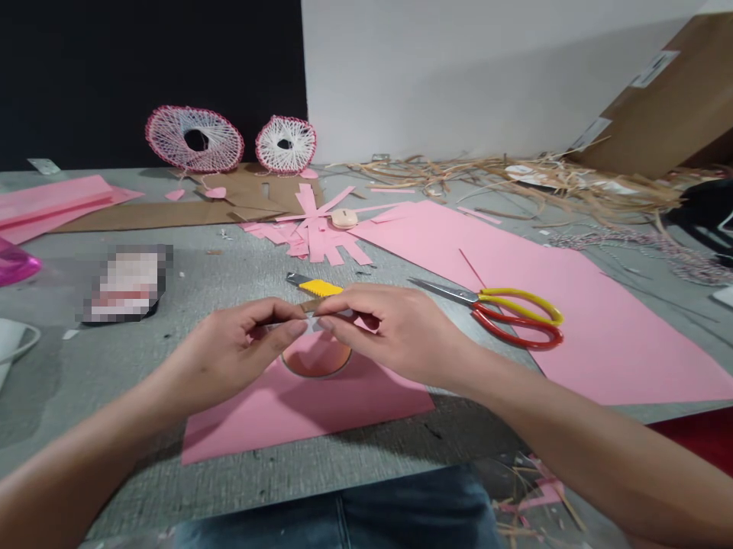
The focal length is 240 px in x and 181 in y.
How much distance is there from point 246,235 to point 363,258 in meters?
0.22

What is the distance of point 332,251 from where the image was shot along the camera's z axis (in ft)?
1.32

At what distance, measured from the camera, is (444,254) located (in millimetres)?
431

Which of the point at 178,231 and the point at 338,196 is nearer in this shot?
the point at 178,231

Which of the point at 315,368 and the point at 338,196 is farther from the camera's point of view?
the point at 338,196

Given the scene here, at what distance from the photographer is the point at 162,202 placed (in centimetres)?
46.4

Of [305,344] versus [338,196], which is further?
[338,196]

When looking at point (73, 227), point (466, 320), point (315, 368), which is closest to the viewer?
point (315, 368)

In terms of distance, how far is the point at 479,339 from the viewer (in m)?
0.32

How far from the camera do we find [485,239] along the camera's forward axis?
0.48 m

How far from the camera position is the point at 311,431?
21.6 centimetres

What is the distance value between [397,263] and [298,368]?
0.25 m

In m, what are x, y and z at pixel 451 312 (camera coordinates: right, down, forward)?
(0.112, 0.067, 0.343)

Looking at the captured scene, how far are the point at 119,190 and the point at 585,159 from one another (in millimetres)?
1306

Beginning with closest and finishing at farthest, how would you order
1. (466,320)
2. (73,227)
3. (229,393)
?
(229,393) < (466,320) < (73,227)

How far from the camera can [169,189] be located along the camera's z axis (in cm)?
50.1

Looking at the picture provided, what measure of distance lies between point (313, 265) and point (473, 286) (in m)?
0.24

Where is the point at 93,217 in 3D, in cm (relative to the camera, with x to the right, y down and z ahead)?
(-51.4, -14.3, 39.7)

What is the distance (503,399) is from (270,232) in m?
0.42

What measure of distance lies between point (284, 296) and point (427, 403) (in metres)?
0.23

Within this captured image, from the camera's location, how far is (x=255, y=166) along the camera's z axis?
2.065ft

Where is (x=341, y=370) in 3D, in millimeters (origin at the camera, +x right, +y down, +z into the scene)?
(-28, 136, 256)

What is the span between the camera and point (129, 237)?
1.216ft
